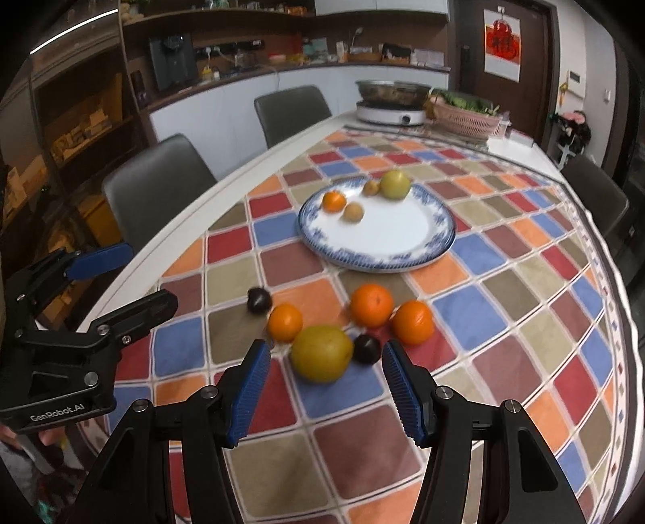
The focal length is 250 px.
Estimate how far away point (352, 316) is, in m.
0.223
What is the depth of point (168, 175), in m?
0.658
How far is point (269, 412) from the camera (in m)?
0.184
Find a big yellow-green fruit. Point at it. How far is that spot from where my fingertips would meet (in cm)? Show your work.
Where the fingertips would meet: at (328, 346), depth: about 12.9 cm
Big yellow-green fruit: at (321, 350), depth: about 17.6 cm
Forward = object depth - fingertip depth = 17.6 - 12.9 = 4.7 cm
Right of the fingertips: about -0.4 cm
Down from the fingertips: about 1.6 cm
Distance = sqrt(forward^2 + right^2 + down^2) = sqrt(4.7^2 + (-0.4)^2 + 1.6^2) = 5.0 cm
